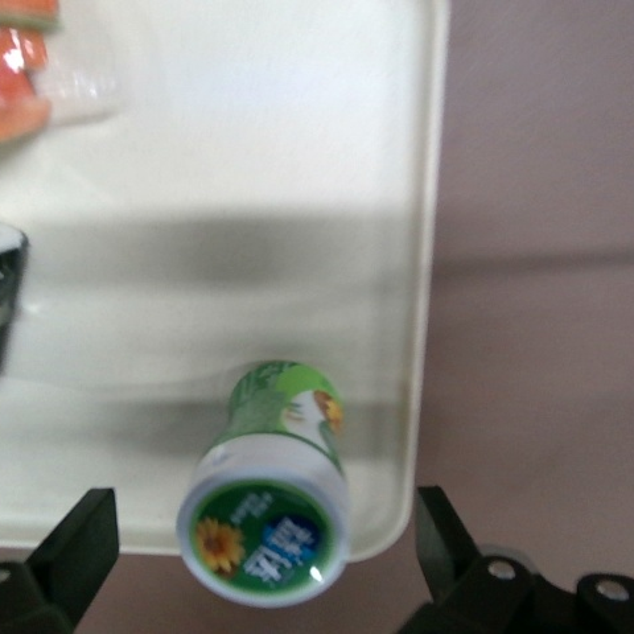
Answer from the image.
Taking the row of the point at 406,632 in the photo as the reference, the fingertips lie above it.
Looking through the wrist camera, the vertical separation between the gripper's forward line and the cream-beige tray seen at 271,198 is 94 millimeters up.
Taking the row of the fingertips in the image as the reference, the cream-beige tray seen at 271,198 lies above it.
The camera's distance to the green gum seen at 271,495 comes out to 150 millimeters.
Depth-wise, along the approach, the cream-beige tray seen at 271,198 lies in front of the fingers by 64 millimeters.
